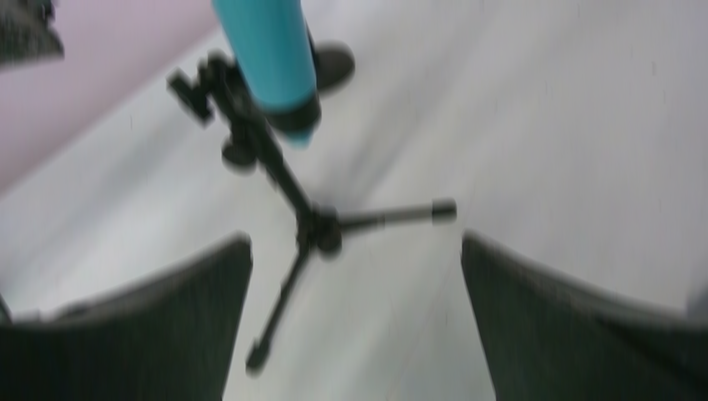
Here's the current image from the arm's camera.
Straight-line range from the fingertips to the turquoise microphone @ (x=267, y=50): 85 mm.
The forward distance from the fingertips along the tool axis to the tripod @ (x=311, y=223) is 96 mm.
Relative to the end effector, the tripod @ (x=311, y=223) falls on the left.
